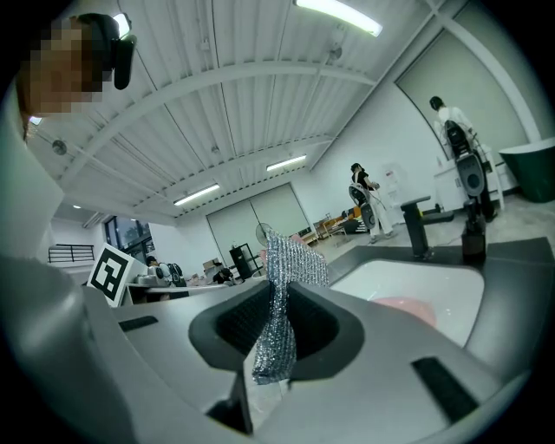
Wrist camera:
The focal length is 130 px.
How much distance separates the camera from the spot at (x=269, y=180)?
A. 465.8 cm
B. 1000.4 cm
A
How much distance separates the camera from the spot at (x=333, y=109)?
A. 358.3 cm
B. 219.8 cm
B
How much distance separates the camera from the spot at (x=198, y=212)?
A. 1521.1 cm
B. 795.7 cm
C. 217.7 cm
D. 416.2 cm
D
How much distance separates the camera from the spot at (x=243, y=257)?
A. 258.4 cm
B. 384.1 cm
B
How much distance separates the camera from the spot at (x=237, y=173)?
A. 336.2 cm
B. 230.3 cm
A
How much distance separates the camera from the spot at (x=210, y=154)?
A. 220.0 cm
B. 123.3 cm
A
